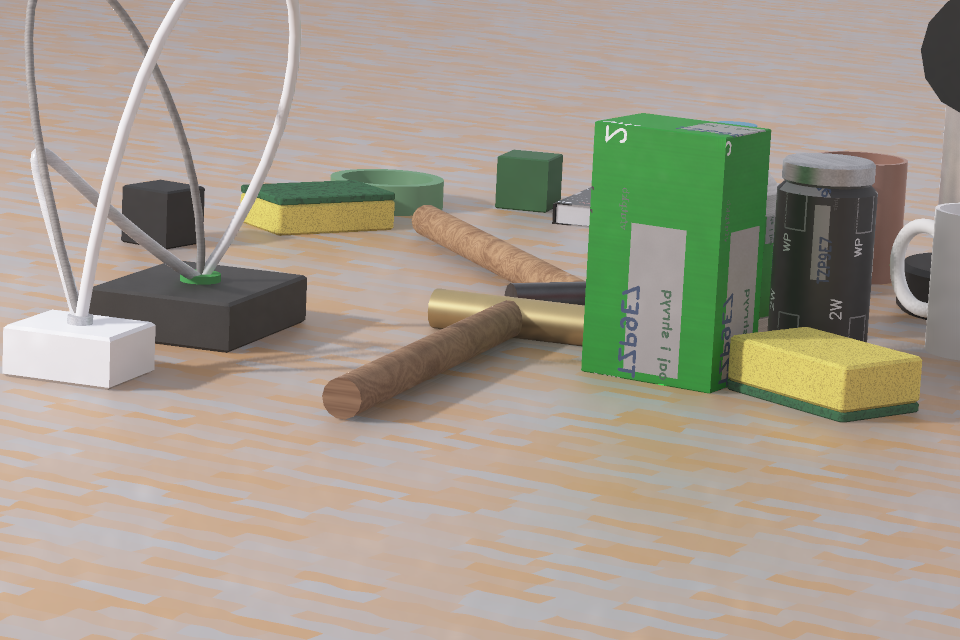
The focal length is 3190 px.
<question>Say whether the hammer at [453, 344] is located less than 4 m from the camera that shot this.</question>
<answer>Yes</answer>
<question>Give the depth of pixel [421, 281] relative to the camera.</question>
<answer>2.31 m</answer>
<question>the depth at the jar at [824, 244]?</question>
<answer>2.05 m</answer>
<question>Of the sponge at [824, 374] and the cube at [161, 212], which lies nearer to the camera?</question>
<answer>The sponge</answer>
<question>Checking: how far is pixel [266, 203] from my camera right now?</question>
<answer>2.48 m</answer>
